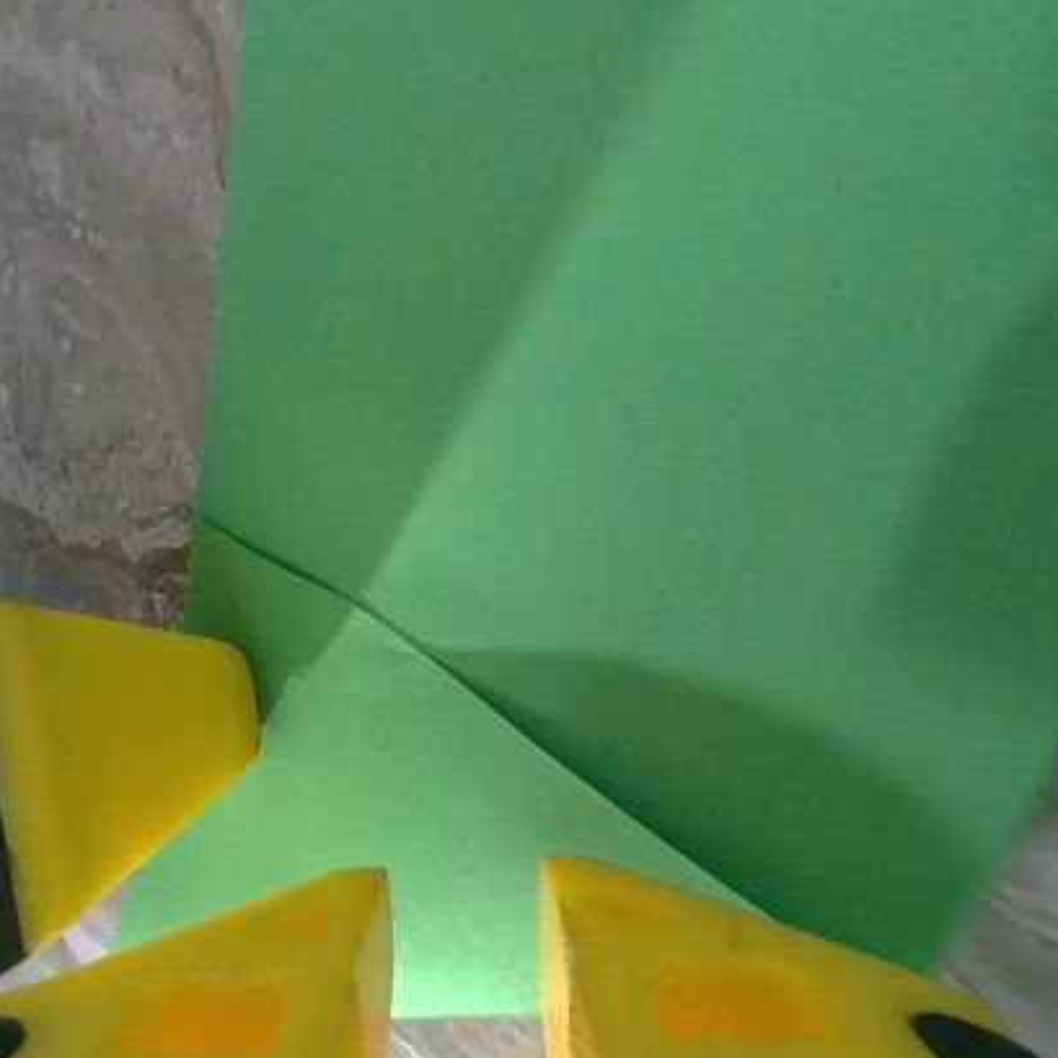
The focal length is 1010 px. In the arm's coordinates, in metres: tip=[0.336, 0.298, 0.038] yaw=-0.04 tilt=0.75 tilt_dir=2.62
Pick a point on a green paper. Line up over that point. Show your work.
Green paper: pixel (386, 766)
Going straight down, the gripper lands at: (574, 844)
Error right in the image ≈ -0.026 m
Error up in the image ≈ 0.003 m
Image right, in the arm's axes = (cos(yaw), sin(yaw)) = (cos(-0.04), sin(-0.04)) = (0.999, -0.040)
Image up, in the arm's axes = (-sin(yaw), cos(yaw)) = (0.040, 0.999)
Move = error right × image right + error up × image up = -0.026 × (0.999, -0.040) + 0.003 × (0.040, 0.999) = (-0.026, 0.004) m
Target = tip + move = (0.336, 0.298) + (-0.026, 0.004) = (0.310, 0.302) m
Distance to move = √((-0.026)² + 0.004²) = 0.026 m
Lined up before the move (within 0.02 m)? 0.026 ≥ 0.02, so no
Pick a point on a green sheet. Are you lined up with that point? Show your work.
Green sheet: pixel (748, 322)
Going straight down, the gripper lands at: (574, 844)
Error right in the image ≈ 0.020 m
Error up in the image ≈ 0.053 m
Image right, in the arm's axes = (cos(yaw), sin(yaw)) = (cos(-0.04), sin(-0.04)) = (0.999, -0.040)
Image up, in the arm's axes = (-sin(yaw), cos(yaw)) = (0.040, 0.999)
Move = error right × image right + error up × image up = 0.020 × (0.999, -0.040) + 0.053 × (0.040, 0.999) = (0.022, 0.052) m
Target = tip + move = (0.336, 0.298) + (0.022, 0.052) = (0.358, 0.350) m
Distance to move = √(0.022² + 0.052²) = 0.056 m
Lined up (within 0.02 m)? 0.056 ≥ 0.02, so no
